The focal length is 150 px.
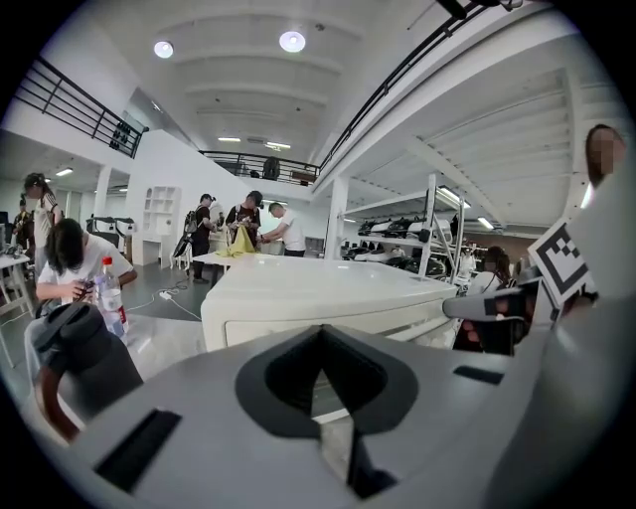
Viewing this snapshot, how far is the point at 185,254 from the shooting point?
285.1 centimetres

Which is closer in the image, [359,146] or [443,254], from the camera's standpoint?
[443,254]

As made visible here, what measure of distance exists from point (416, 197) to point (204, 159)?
171.72 inches

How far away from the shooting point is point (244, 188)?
135.59 inches

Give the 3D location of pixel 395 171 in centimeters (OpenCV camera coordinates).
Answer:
(163.3, -174.3, 277.4)

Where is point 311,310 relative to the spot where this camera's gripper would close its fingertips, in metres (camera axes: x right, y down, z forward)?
(-0.014, -0.003, 0.015)

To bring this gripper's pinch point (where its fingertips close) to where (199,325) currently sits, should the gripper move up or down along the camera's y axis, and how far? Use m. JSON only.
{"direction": "down", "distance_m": 0.188}

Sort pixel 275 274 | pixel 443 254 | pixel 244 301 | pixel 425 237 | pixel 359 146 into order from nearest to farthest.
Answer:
pixel 244 301
pixel 275 274
pixel 425 237
pixel 443 254
pixel 359 146

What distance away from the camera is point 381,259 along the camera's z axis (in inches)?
73.78

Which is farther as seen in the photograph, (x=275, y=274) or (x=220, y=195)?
(x=220, y=195)

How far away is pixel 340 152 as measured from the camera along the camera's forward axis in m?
2.66

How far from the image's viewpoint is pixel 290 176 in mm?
5098

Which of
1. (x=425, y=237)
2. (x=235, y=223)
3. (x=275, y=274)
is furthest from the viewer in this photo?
(x=235, y=223)

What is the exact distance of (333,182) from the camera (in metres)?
3.35

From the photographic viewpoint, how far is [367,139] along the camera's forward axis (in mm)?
1858

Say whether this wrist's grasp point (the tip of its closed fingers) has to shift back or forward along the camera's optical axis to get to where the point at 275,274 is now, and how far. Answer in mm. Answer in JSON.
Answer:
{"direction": "forward", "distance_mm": 86}

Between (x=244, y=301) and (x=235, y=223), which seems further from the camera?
(x=235, y=223)

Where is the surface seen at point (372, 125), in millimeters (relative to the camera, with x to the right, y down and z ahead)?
(752, -1792, 1667)

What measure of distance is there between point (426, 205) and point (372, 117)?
1.53 m

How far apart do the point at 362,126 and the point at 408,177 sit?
1.72m

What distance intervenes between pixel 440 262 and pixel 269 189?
518.0 cm

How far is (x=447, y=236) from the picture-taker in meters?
1.17

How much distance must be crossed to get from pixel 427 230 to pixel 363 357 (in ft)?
4.32

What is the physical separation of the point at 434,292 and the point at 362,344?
19.5 centimetres

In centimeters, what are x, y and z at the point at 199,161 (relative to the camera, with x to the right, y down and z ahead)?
(-286.9, -219.5, 269.3)

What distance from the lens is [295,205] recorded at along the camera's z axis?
555.0 cm

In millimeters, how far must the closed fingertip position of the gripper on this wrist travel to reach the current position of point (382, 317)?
79
